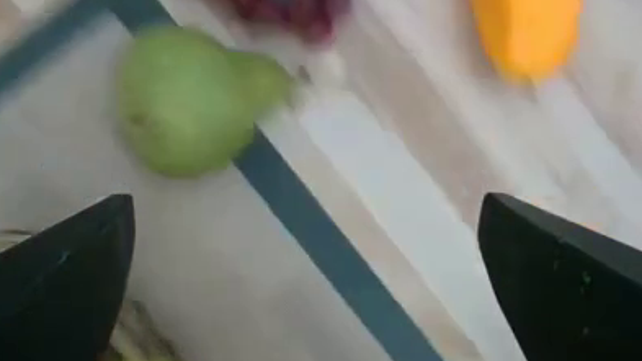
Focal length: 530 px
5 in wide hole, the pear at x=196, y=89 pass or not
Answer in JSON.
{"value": true}
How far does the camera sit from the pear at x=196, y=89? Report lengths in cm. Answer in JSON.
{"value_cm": 26.7}
